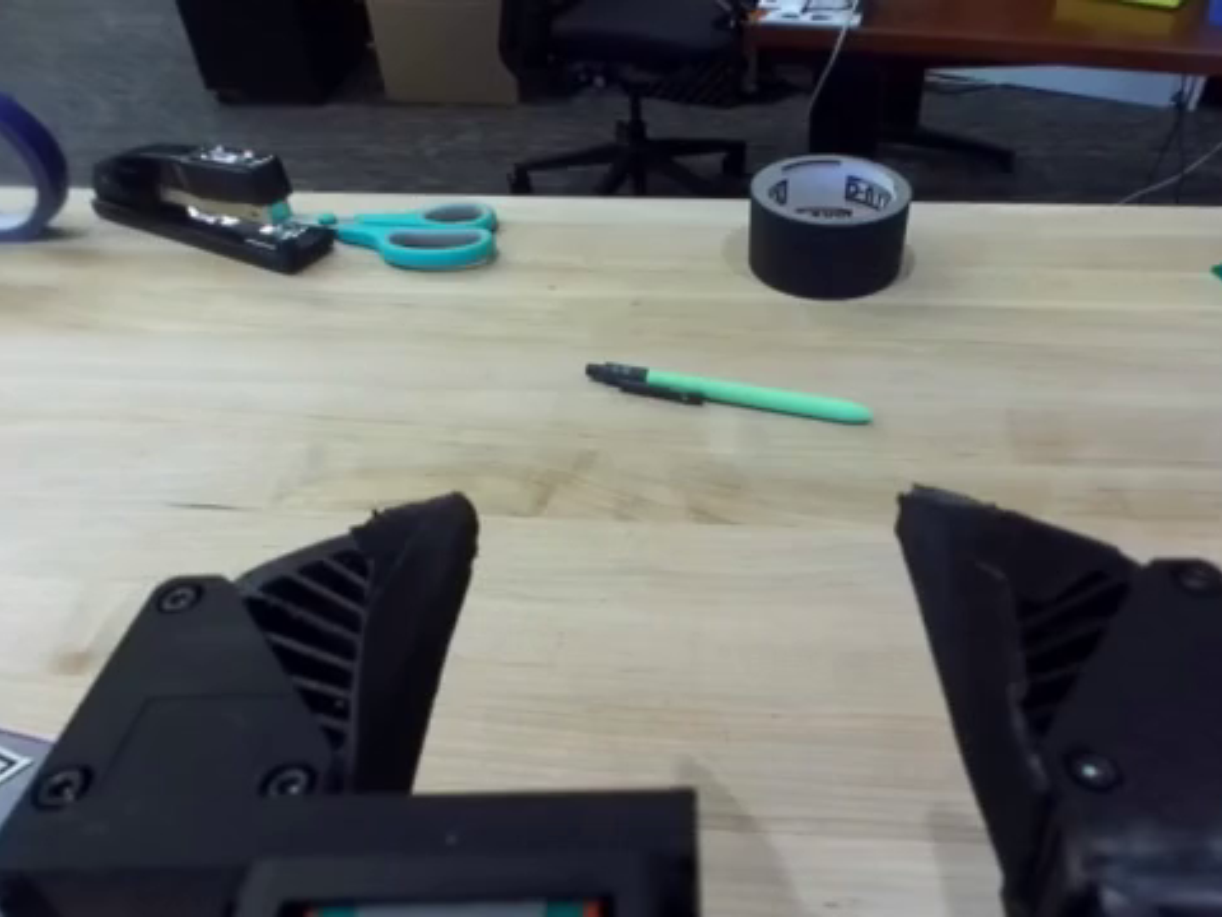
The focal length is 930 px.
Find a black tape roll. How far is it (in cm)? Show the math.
Position in the image: (826, 192)
Endpoints: (752, 223), (905, 231)
Apparent span = sqrt((905 - 752)^2 + (231 - 223)^2) = 153 px
Physical span: about 8.7 cm
Distance from the camera = focal length * physical span / apparent span = 930 * 8.7 / 153 = 52.9 cm
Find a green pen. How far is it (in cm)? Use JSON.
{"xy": [688, 390], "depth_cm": 46.5}
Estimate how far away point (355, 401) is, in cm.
47.2
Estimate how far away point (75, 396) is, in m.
0.48
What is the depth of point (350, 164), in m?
2.94
